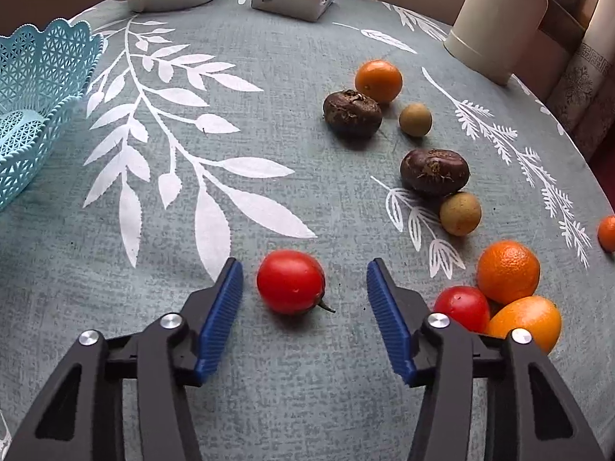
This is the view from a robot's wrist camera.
The side of the image the red tomato near [290, 281] must move toward to reach the cream thermos near [502, 9] is the right.
The cream thermos near [502, 9] is the target; the vertical direction the red tomato near [290, 281] needs to travel in the image is up.
Judged by distance to the camera, the cream thermos near [502, 9] versus the red tomato near [290, 281] is farther.
